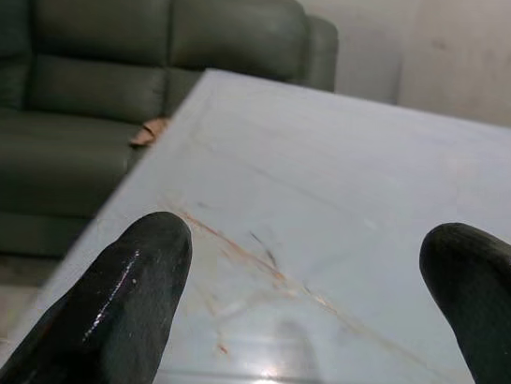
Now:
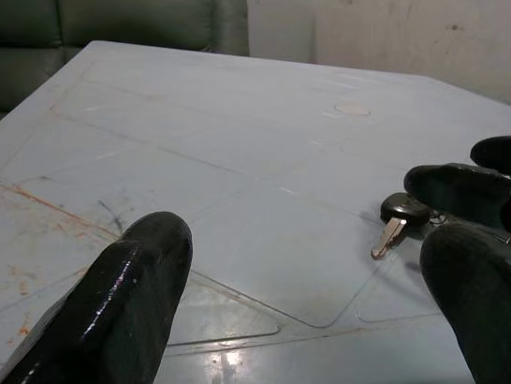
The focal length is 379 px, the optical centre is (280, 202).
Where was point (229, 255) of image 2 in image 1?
[375, 303]
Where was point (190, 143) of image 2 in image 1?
[314, 184]
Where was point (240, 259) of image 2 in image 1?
[386, 310]
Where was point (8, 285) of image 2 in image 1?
[199, 303]
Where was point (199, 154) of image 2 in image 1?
[325, 195]
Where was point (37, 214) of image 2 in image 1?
[204, 238]
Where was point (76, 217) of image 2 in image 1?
[236, 246]
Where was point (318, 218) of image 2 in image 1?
hidden
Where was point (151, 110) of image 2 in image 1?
[272, 144]
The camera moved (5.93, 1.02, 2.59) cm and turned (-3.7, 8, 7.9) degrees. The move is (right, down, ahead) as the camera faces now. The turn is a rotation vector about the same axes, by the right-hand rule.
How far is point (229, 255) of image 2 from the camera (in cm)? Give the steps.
In image 1: (375, 303)
Lens distortion: small
With the camera's turn undone = (375, 303) rotated by (3.7, -8, -7.9) degrees = (330, 265)
Shift in x = 330 - 229 = 101 px
Pixels from centre = 330 - 280 = 50 px
Depth = (focal length · move right - pixels from centre · move ahead) / shift = (379 · 5.93 - 50 · 2.59) / 101 = (2247.47 - 129.5) / 101 = 2117.97 / 101 = 21.0 cm
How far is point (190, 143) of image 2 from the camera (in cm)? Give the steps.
In image 1: (314, 184)
Lens distortion: small
With the camera's turn undone = (314, 184) rotated by (3.7, -8, -7.9) degrees = (257, 159)
Shift in x = 257 - 190 = 67 px
Pixels from centre = 257 - 280 = -23 px
Depth = (focal length · move right - pixels from centre · move ahead) / shift = (379 · 5.93 - (-23) · 2.59) / 67 = (2247.47 - (-59.57)) / 67 = 2307.04 / 67 = 34.4 cm
